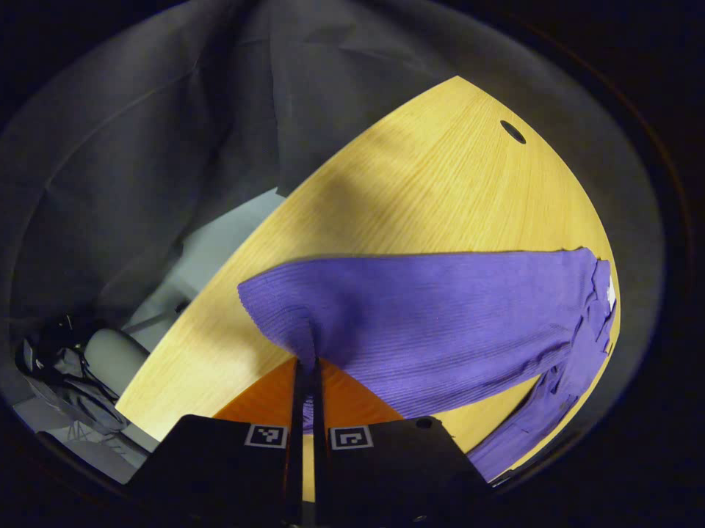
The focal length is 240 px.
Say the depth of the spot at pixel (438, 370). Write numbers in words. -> fifteen centimetres
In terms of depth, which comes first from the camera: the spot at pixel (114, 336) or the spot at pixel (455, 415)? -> the spot at pixel (455, 415)
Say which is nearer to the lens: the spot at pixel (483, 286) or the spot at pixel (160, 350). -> the spot at pixel (160, 350)
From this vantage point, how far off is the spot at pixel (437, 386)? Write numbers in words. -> fifteen centimetres
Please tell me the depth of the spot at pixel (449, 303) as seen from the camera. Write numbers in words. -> seventeen centimetres
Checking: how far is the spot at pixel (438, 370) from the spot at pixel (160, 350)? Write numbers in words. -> twenty-one centimetres
